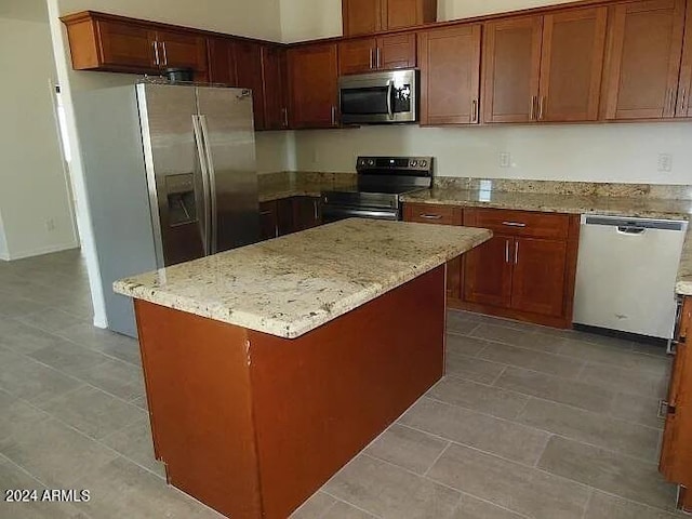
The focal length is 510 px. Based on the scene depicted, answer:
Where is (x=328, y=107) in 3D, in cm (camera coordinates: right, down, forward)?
(-16, -136, 459)

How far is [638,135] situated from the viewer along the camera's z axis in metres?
3.56

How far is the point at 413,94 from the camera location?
4.04 m

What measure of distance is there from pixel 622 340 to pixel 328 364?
7.76 ft

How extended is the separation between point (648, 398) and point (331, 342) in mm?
1819

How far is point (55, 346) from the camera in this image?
3.54 metres

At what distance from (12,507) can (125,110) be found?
87.8 inches

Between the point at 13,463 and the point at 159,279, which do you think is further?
the point at 13,463

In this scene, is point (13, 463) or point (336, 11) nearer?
point (13, 463)

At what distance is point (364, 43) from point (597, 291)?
8.66ft

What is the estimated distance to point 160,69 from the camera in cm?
370

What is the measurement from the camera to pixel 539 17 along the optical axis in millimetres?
3449

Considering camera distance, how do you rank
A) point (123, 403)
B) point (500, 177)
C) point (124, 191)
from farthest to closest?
point (500, 177) > point (124, 191) > point (123, 403)

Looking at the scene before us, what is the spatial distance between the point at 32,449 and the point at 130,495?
0.67 meters

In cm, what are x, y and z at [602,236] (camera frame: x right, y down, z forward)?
(164, -15, 328)

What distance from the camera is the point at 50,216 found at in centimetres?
618

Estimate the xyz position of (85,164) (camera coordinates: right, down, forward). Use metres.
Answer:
(-1.83, -0.66, 3.61)

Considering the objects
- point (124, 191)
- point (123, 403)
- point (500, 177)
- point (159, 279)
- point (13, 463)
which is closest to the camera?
point (159, 279)

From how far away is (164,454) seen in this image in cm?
205

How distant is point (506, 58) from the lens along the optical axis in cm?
362

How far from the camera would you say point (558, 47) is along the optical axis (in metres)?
3.42

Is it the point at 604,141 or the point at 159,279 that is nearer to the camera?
the point at 159,279

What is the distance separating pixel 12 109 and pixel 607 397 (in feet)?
20.8
